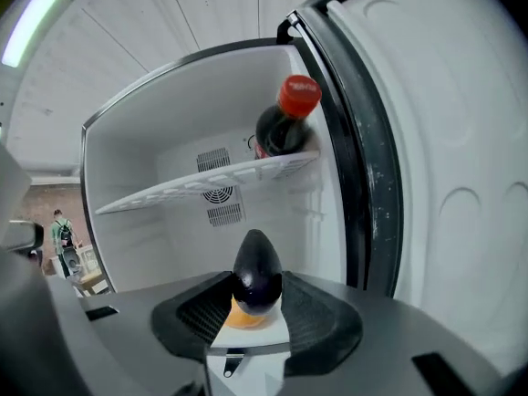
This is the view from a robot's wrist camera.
Query: To grasp the eggplant, what opening width is needed?
a: 6.4 cm
b: 3.9 cm
Result: b
